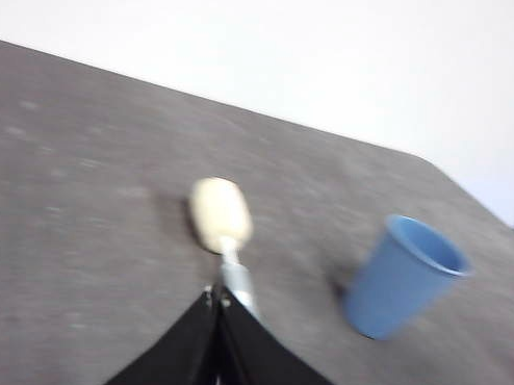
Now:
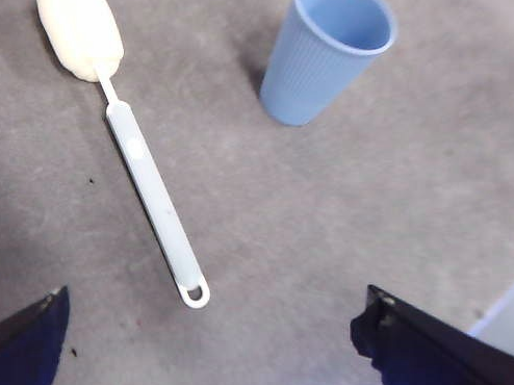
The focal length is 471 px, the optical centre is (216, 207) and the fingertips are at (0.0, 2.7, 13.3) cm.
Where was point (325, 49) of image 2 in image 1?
[412, 262]
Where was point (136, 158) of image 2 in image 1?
[243, 304]
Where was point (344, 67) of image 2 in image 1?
[427, 282]
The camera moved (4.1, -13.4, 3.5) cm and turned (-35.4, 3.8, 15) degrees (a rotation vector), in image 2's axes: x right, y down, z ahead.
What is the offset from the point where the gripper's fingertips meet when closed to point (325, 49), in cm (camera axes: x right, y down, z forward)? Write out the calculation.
In image 1: (412, 262)
Lens distortion: small
Corrected for the turn = (412, 262) rotated by (35.4, -3.8, -15) degrees = (371, -106)
Parallax in y = -106 - 49 = -155 px
Pixels from centre = -106 - 207 = -313 px
Depth = (focal length * move down - pixels from centre * move ahead) / parallax = (471 * (-13.4) - (-313) * 3.5) / (-155) = (-6311.4 - (-1095.5)) / (-155) = -5215.9 / (-155) = 33.7 cm
Right of the camera = (x - centre x) * depth / focal length = (325 - 216) * 33.7 / 471 = 7.8 cm
Down from the camera = (y - centre y) * depth / focal length = (49 - 207) * 33.7 / 471 = -11.3 cm
Offset = (right, down, depth) - fingertips = (7.8, -11.3, 33.7) - (0.0, 2.7, 13.3) = (7.8, -14.0, 20.4) cm
Between the fingers? no
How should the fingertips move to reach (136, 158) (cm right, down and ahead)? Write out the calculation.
In image 1: (243, 304)
Lens distortion: small
Corrected for the turn = (243, 304) rotated by (35.4, -3.8, -15) degrees = (197, -4)
Parallax in y = -4 - 158 = -162 px
Pixels from centre = -4 - 207 = -211 px
Depth = (focal length * move down - pixels from centre * move ahead) / parallax = (471 * (-13.4) - (-211) * 3.5) / (-162) = (-6311.4 - (-738.5)) / (-162) = -5572.9 / (-162) = 34.4 cm
Right of the camera = (x - centre x) * depth / focal length = (136 - 216) * 34.4 / 471 = -5.8 cm
Down from the camera = (y - centre y) * depth / focal length = (158 - 207) * 34.4 / 471 = -3.6 cm
Offset = (right, down, depth) - fingertips = (-5.8, -3.6, 34.4) - (0.0, 2.7, 13.3) = (-5.8, -6.3, 21.1) cm
Between the fingers? no
